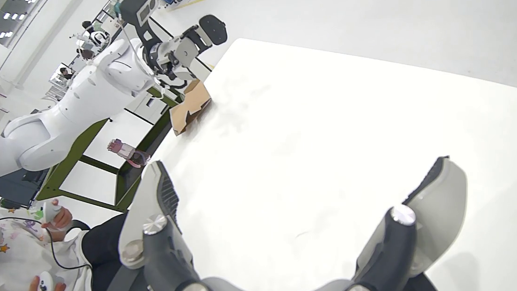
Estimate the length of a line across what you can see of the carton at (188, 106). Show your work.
Actual size ~ 16.4 cm
Edges: (172, 128), (204, 86)
Size in the image = sqrt((204 - 172)**2 + (128 - 86)**2) = 53 px
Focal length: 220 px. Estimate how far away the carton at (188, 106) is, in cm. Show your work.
Distance = focal length * actual size / size in the image = 220 * 16.4 / 53 = 68.1 cm
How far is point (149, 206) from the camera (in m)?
0.092
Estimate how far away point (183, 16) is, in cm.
419.3
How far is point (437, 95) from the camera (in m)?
0.287
